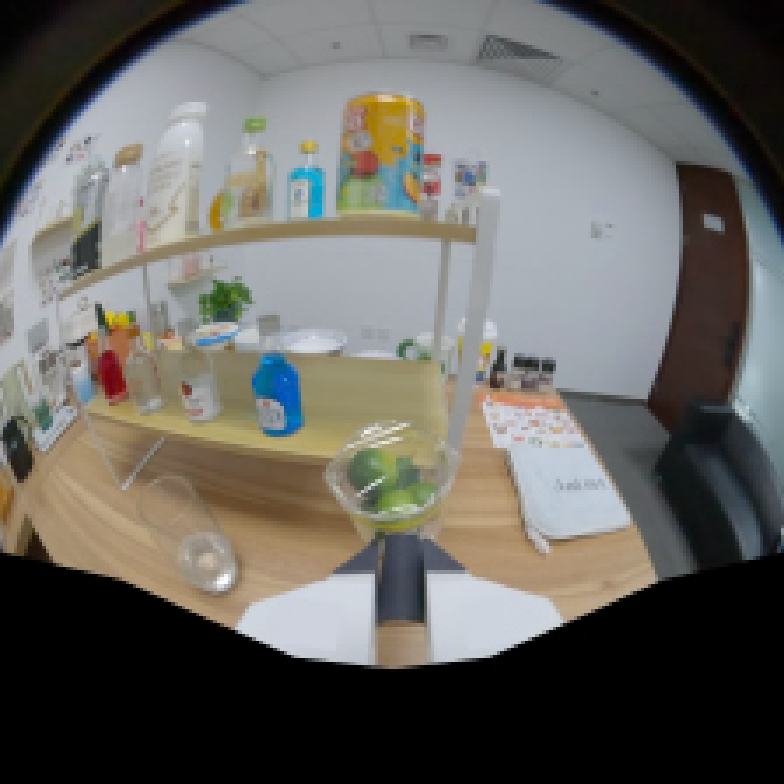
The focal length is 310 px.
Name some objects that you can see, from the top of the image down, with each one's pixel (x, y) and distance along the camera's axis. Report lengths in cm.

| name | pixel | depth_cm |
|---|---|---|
| yellow tin can | [411, 145] | 13.7 |
| clear glass bottle | [250, 176] | 14.9 |
| clear glass bottle | [306, 187] | 23.1 |
| green potted plant | [225, 302] | 130.3 |
| white bottle | [491, 334] | 61.4 |
| clear glass bottle | [141, 369] | 23.4 |
| small dark bottle | [498, 376] | 66.0 |
| clear glass bottle | [278, 390] | 22.4 |
| clear glass bottle | [201, 397] | 23.7 |
| clear drinking glass | [173, 509] | 22.6 |

